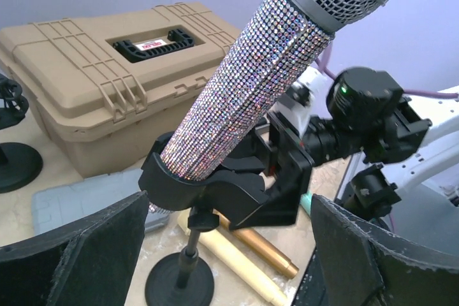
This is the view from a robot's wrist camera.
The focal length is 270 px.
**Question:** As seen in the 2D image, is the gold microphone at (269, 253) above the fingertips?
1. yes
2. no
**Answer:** 2

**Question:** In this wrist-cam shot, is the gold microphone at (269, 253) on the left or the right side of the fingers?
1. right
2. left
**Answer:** 1

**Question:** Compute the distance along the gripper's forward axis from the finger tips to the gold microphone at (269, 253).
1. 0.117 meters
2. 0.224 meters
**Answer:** 1

